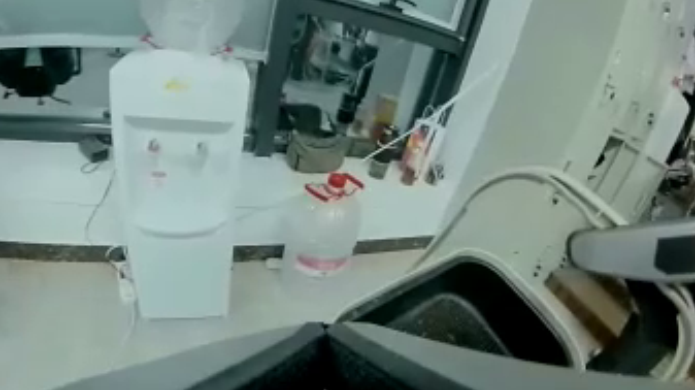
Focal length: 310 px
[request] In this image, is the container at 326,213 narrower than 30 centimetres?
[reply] Yes.
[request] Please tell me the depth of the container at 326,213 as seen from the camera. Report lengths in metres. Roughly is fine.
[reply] 1.05 metres.
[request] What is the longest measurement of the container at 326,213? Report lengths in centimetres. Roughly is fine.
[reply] 38 centimetres.
